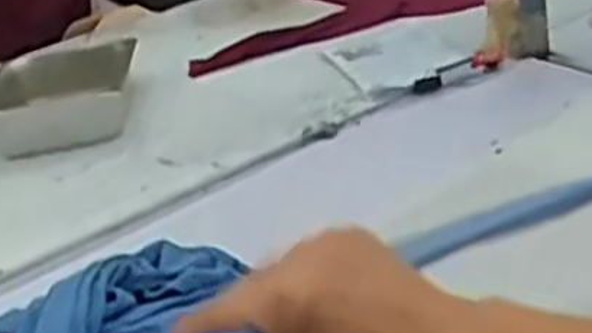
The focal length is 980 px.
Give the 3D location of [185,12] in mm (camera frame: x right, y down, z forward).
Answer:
(-239, -336, 2157)

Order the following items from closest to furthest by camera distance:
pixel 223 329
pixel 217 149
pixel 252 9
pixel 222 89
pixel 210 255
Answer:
pixel 223 329 < pixel 210 255 < pixel 217 149 < pixel 222 89 < pixel 252 9

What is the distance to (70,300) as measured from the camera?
1029 millimetres

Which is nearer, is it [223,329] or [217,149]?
[223,329]

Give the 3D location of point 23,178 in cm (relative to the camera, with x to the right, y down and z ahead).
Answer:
(-43.7, 2.0, 161.3)

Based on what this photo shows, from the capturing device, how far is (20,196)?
160.7cm

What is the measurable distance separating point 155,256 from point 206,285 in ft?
0.287

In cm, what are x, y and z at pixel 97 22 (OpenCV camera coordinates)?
(-45.4, -33.1, 228.6)

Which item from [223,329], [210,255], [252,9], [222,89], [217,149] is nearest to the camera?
[223,329]

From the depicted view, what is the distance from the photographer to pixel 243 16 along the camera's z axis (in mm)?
2152

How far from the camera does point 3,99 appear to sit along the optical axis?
1.770 metres

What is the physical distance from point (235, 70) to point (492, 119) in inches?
20.60

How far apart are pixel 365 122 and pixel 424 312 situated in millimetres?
1154

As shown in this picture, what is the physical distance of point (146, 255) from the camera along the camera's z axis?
1.125m

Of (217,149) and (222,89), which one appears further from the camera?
(222,89)

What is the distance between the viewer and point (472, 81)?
1.641m

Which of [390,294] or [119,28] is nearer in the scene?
[390,294]

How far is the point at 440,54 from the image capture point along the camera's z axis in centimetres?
174.5

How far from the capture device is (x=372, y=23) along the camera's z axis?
197.9cm

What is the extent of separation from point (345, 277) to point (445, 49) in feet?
4.484

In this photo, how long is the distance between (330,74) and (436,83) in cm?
19.1

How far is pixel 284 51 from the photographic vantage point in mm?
1859

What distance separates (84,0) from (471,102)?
52.63 inches
